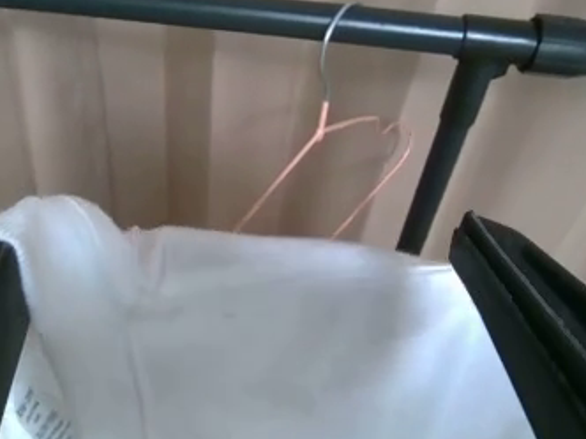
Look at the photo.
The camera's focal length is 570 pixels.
<question>How far away does pixel (286, 74) sit from the point where this was shot? Reply in plain English.</question>
<answer>Measured from the camera, pixel (286, 74) is 0.612 m away.</answer>
<question>Between pixel (468, 111) and pixel (255, 83), what's closest to the camera? Reply in plain English.</question>
<answer>Between pixel (468, 111) and pixel (255, 83), the lens is nearest to pixel (468, 111).</answer>
<question>Could you tell me how far apart pixel (449, 32) and pixel (223, 210) really are? Reply in plain English.</question>
<answer>The actual distance between pixel (449, 32) and pixel (223, 210) is close to 0.439 m.</answer>
<question>In this picture, how far from the camera is pixel (90, 71)? Reply in plain English.</question>
<answer>The distance between the lens and pixel (90, 71) is 0.576 m.</answer>
<question>Does the camera see pixel (449, 32) at a greater distance than pixel (223, 210)? True or false?</question>
<answer>False.</answer>
<question>Depth estimate for pixel (200, 67), please. Reply in plain English.</question>
<answer>In camera coordinates, pixel (200, 67) has a depth of 0.602 m.</answer>
<question>Pixel (286, 74) from pixel (255, 83), distance? Reply in plain English.</question>
<answer>The real-world distance between pixel (286, 74) and pixel (255, 83) is approximately 0.035 m.</answer>
